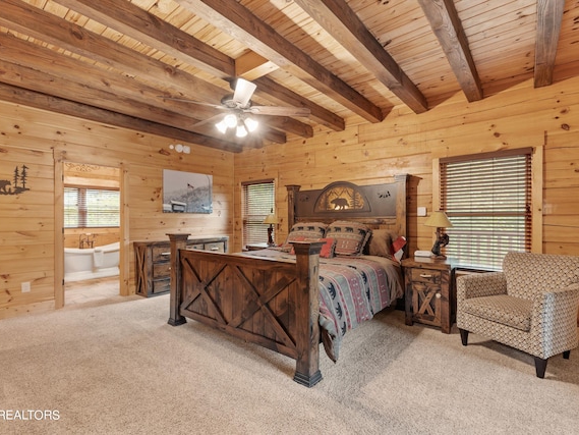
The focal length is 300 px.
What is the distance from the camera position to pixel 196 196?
18.7ft

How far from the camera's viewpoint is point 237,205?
20.6 ft

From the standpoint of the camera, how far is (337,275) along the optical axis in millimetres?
2794

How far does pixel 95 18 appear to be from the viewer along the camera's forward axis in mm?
2123

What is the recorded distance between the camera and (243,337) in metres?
2.74

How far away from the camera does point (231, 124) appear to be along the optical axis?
301 centimetres

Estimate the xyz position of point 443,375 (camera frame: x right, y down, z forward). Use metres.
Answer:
(1.18, 1.21, 2.32)

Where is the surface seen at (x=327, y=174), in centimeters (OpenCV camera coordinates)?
(62, -70, 499)

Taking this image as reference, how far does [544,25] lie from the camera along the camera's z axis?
7.30 ft

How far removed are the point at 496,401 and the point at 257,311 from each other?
5.96 feet

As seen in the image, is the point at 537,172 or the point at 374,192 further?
the point at 374,192

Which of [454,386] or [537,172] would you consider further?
[537,172]

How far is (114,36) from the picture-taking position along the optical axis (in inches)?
105

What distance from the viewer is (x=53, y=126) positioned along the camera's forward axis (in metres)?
4.14

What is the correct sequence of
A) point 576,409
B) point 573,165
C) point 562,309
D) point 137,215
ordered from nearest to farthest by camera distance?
point 576,409 → point 562,309 → point 573,165 → point 137,215

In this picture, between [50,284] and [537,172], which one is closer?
[537,172]

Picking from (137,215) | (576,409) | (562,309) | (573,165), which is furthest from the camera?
(137,215)

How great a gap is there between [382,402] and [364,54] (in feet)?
8.82

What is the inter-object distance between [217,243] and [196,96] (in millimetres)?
2817

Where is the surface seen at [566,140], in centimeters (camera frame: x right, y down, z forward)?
(284, -79, 307)

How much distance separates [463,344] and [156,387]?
267cm

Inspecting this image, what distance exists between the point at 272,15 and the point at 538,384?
3382 millimetres

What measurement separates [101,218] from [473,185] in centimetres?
790
